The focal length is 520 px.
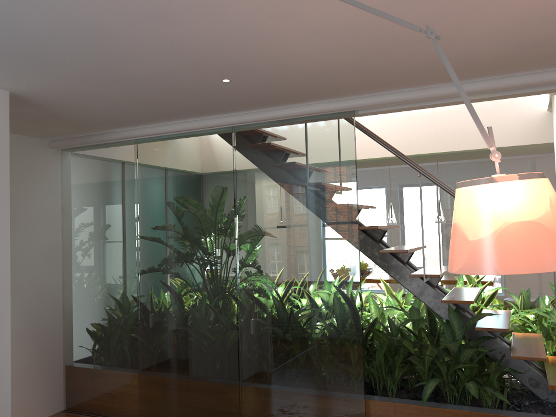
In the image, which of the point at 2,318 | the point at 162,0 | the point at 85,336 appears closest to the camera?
the point at 162,0

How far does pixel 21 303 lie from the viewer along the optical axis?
4176 mm

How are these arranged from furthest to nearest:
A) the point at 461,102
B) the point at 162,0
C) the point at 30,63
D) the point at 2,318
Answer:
the point at 461,102, the point at 2,318, the point at 30,63, the point at 162,0

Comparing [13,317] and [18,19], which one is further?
[13,317]

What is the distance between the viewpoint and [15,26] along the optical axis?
205cm

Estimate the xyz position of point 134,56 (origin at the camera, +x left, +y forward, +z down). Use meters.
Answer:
(0.68, 2.45, -0.72)

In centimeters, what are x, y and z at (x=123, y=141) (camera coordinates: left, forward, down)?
(128, 431, -56)

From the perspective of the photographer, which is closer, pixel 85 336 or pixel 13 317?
pixel 13 317

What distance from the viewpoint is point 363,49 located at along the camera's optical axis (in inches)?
96.9

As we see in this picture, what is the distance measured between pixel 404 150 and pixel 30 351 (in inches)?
160

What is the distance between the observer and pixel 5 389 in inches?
112

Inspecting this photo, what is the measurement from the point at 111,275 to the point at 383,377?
2313 mm

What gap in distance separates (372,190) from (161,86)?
3442 mm

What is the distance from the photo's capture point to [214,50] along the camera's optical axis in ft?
7.90

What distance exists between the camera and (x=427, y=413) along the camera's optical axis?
3.28m

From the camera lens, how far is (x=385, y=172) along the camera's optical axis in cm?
585

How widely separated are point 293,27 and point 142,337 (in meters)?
2.89

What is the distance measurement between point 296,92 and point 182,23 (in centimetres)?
123

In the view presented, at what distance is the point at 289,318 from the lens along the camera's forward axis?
3.61 metres

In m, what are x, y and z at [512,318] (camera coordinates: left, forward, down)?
(-1.95, 4.39, 0.92)

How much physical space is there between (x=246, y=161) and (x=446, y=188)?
4.57 ft

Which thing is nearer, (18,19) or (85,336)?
(18,19)

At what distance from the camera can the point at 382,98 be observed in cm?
328
